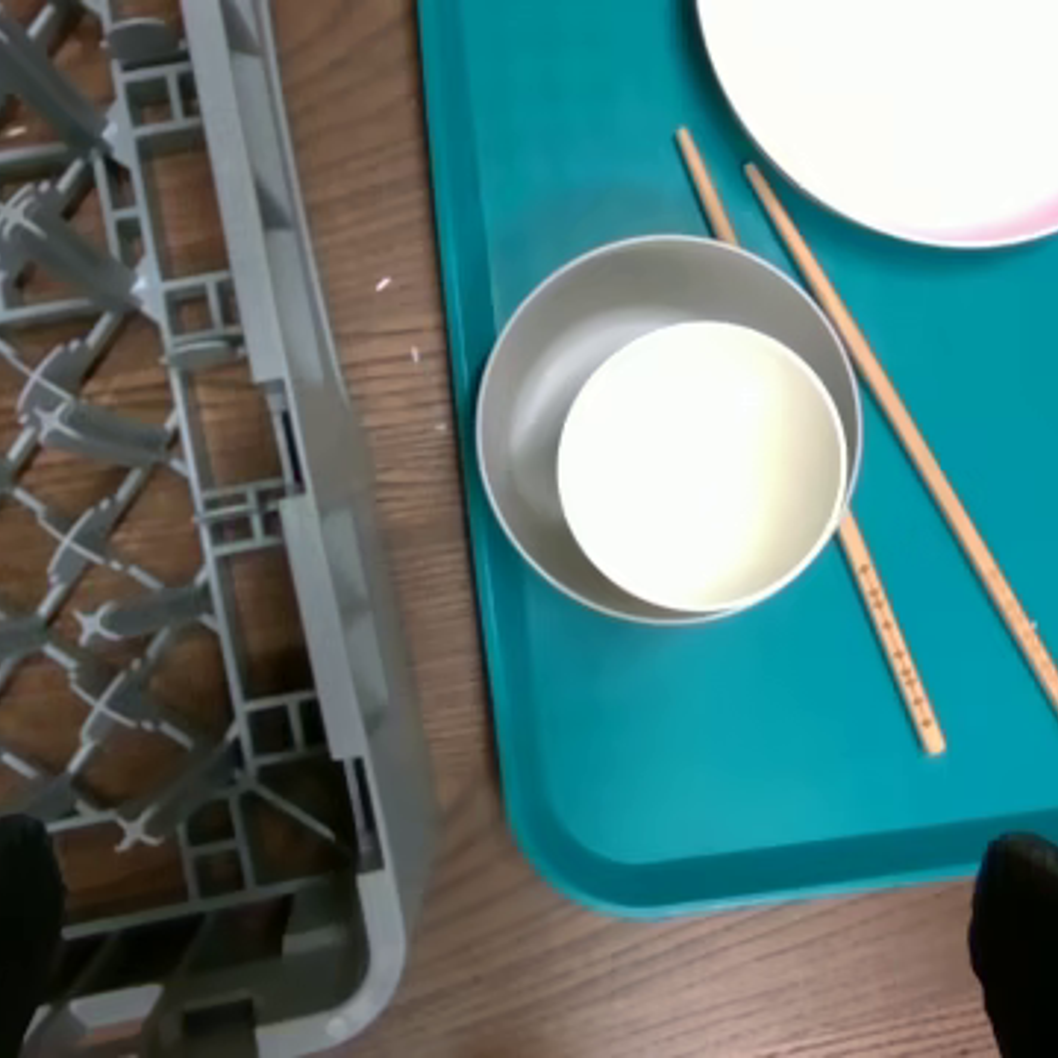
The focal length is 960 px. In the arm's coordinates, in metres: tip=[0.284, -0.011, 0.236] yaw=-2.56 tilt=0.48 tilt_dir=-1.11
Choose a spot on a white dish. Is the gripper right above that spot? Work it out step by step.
White dish: pixel (703, 456)
Spot straight below the gripper: (471, 644)
Offset right in the picture ≈ 0.060 m
Offset up in the picture ≈ 0.057 m
Picture right, in the arm's axes = (cos(yaw), sin(yaw)) = (cos(-2.56), sin(-2.56)) = (-0.836, -0.549)
Picture up, in the arm's axes = (-sin(yaw), cos(yaw)) = (0.549, -0.836)
Move = offset right × picture right + offset up × picture up = 0.060 × (-0.836, -0.549) + 0.057 × (0.549, -0.836) = (-0.019, -0.081) m
New position = tip + move = (0.284, -0.011) + (-0.019, -0.081) = (0.265, -0.092) m
Distance to move = √((-0.019)² + (-0.081)²) = 0.083 m
Lined up (within 0.02 m)? 0.083 ≥ 0.02, so no
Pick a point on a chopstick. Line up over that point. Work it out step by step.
Chopstick: pixel (859, 556)
Spot straight below the gripper: (471, 644)
Offset right in the picture ≈ 0.138 m
Offset up in the picture ≈ 0.031 m
Picture right, in the arm's axes = (cos(yaw), sin(yaw)) = (cos(-2.56), sin(-2.56)) = (-0.836, -0.549)
Picture up, in the arm's axes = (-sin(yaw), cos(yaw)) = (0.549, -0.836)
Move = offset right × picture right + offset up × picture up = 0.138 × (-0.836, -0.549) + 0.031 × (0.549, -0.836) = (-0.098, -0.102) m
New position = tip + move = (0.284, -0.011) + (-0.098, -0.102) = (0.186, -0.113) m
Distance to move = √((-0.098)² + (-0.102)²) = 0.141 m
Lined up to begin with (within 0.02 m)? 0.141 ≥ 0.02, so no
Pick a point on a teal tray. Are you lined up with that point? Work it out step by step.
Teal tray: pixel (724, 780)
Spot straight below the gripper: (471, 644)
Offset right in the picture ≈ 0.091 m
Offset up in the picture ≈ -0.049 m
Picture right, in the arm's axes = (cos(yaw), sin(yaw)) = (cos(-2.56), sin(-2.56)) = (-0.836, -0.549)
Picture up, in the arm's axes = (-sin(yaw), cos(yaw)) = (0.549, -0.836)
Move = offset right × picture right + offset up × picture up = 0.091 × (-0.836, -0.549) + (-0.049) × (0.549, -0.836) = (-0.103, -0.009) m
New position = tip + move = (0.284, -0.011) + (-0.103, -0.009) = (0.181, -0.020) m
Distance to move = √((-0.103)² + (-0.009)²) = 0.103 m
Lined up (within 0.02 m)? 0.103 ≥ 0.02, so no
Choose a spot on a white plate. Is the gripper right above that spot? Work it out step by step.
White plate: pixel (965, 119)
Spot straight below the gripper: (471, 644)
Offset right in the picture ≈ 0.178 m
Offset up in the picture ≈ 0.191 m
Picture right, in the arm's axes = (cos(yaw), sin(yaw)) = (cos(-2.56), sin(-2.56)) = (-0.836, -0.549)
Picture up, in the arm's axes = (-sin(yaw), cos(yaw)) = (0.549, -0.836)
Move = offset right × picture right + offset up × picture up = 0.178 × (-0.836, -0.549) + 0.191 × (0.549, -0.836) = (-0.044, -0.257) m
New position = tip + move = (0.284, -0.011) + (-0.044, -0.257) = (0.240, -0.268) m
Distance to move = √((-0.044)² + (-0.257)²) = 0.261 m
Lined up (within 0.02 m)? 0.261 ≥ 0.02, so no
